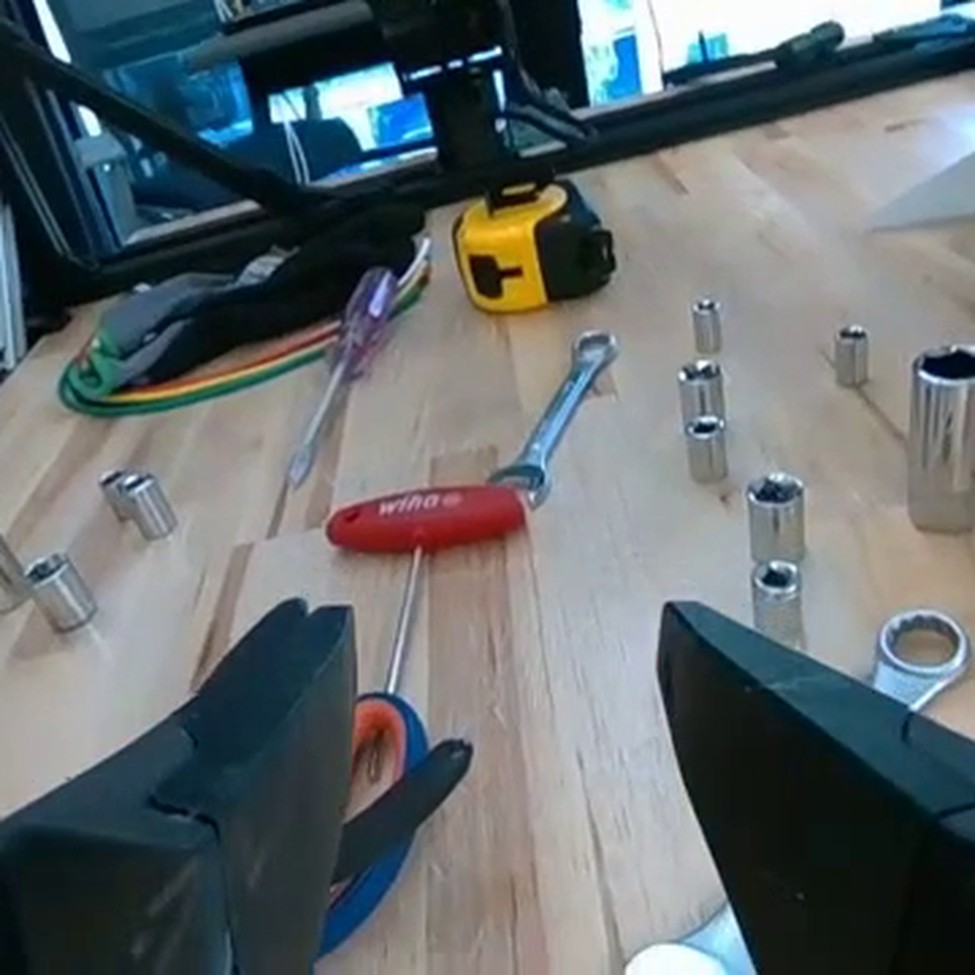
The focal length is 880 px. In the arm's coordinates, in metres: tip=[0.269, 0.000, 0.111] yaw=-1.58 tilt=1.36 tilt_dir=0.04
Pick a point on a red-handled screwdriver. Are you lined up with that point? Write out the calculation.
Red-handled screwdriver: pixel (437, 521)
Spot straight below the gripper: below the picture
Offset right in the picture ≈ -0.038 m
Offset up in the picture ≈ 0.189 m
Picture right, in the arm's axes = (cos(yaw), sin(yaw)) = (cos(-1.58), sin(-1.58)) = (-0.009, -1.000)
Picture up, in the arm's axes = (-sin(yaw), cos(yaw)) = (1.000, -0.009)
Move = offset right · picture right + offset up · picture up = -0.038 · (-0.009, -1.000) + 0.189 · (1.000, -0.009) = (0.189, 0.036) m
New position = tip + move = (0.269, 0.000) + (0.189, 0.036) = (0.458, 0.036) m
Length of the move = √(0.189² + 0.036²) = 0.192 m
Lined up (within 0.02 m)? 0.192 ≥ 0.02, so no
